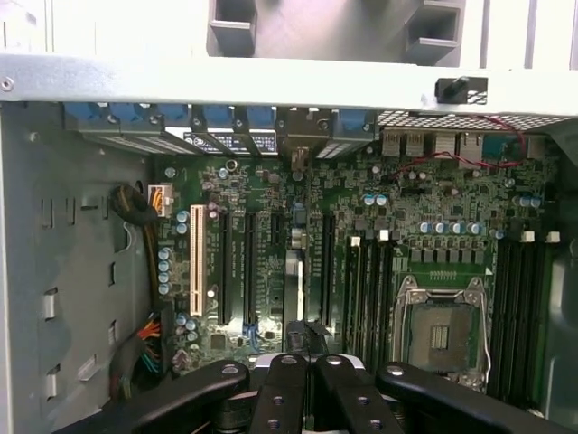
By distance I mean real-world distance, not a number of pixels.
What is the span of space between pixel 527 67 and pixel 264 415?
0.348 m

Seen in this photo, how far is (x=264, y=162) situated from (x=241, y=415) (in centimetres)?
21.0

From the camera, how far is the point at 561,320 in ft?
0.929

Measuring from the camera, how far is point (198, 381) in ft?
0.310

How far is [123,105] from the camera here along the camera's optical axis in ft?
0.512

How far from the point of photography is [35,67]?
127mm

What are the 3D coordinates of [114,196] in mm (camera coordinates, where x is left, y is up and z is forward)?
(107, 15, 218)

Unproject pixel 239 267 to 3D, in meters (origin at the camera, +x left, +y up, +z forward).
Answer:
(0.039, -0.037, 0.285)

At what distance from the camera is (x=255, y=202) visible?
0.282 metres

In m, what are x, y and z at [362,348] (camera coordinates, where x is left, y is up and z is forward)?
(-0.061, -0.104, 0.290)

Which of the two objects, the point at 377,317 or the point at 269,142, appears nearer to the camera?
the point at 269,142

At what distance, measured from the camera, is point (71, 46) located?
0.951 feet

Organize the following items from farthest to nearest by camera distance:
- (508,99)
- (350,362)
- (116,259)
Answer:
1. (116,259)
2. (508,99)
3. (350,362)

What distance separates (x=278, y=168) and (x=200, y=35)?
12.8cm

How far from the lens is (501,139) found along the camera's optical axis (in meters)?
0.269

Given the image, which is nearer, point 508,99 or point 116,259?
point 508,99

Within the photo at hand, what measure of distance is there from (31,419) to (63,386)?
0.074ft

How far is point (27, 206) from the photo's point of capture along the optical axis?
14.8 centimetres

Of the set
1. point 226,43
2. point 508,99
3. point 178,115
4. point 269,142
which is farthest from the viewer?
point 226,43

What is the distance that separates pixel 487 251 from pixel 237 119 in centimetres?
23.3

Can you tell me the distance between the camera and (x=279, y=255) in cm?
28.5

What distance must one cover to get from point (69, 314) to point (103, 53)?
130mm

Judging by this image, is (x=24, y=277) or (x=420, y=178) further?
(x=420, y=178)
